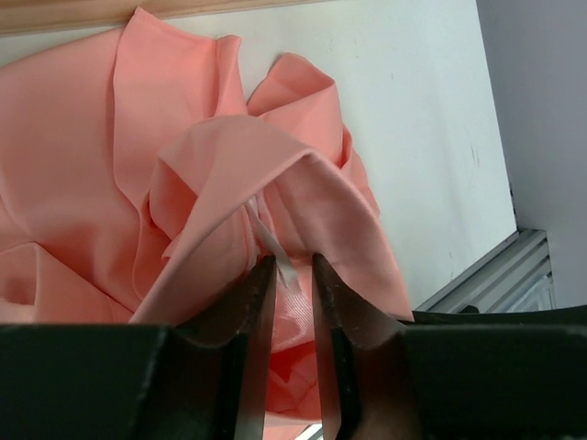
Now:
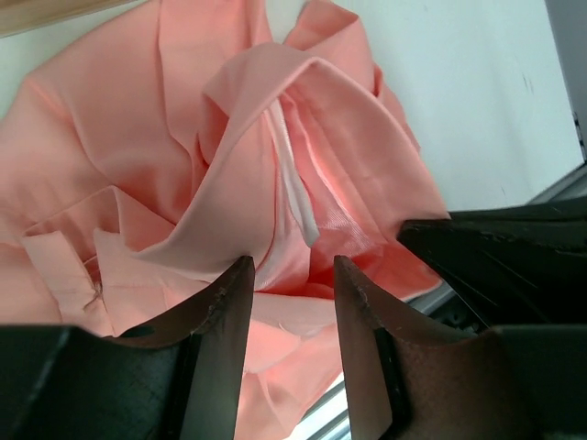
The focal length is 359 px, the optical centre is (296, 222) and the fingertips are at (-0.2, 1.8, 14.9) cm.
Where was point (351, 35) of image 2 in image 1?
[326, 100]
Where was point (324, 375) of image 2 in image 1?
out of view
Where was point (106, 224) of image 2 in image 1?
[19, 290]
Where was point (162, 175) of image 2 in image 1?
[102, 236]
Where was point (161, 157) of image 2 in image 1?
[103, 213]
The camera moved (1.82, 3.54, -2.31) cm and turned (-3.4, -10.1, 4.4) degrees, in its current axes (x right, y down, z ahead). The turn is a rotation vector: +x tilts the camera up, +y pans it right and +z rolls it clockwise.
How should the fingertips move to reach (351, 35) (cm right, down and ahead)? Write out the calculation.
In image 1: (326, 100)
Lens distortion: small
With the camera's turn undone = (326, 100) rotated by (3.4, 10.1, -4.4) degrees = (382, 67)
Shift in y = 67 - 35 = 32 px
Pixels from centre = 67 - 222 = -155 px
Depth = (focal length * move down - pixels from centre * move ahead) / shift = (359 * 3.54 - (-155) * (-2.31)) / 32 = (1270.86 - 358.05) / 32 = 912.81 / 32 = 28.5 cm
Right of the camera ≈ 4.4 cm
Down from the camera ≈ -15.0 cm
Offset = (right, down, depth) - fingertips = (4.4, -15.0, 28.5) - (-0.2, 1.8, 14.9) = (4.6, -16.8, 13.6) cm
Between the fingers? no
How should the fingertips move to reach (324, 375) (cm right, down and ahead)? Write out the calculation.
In image 1: out of view, so can't triangulate
Depth ≈ 33.9 cm
Right of the camera = (x - centre x) * depth / focal length = (324 - 296) * 33.9 / 359 = 2.6 cm
Down from the camera = (y - centre y) * depth / focal length = (375 - 222) * 33.9 / 359 = 14.4 cm
Offset = (right, down, depth) - fingertips = (2.6, 14.4, 33.9) - (-0.2, 1.8, 14.9) = (2.8, 12.6, 19.0) cm
Between the fingers? no
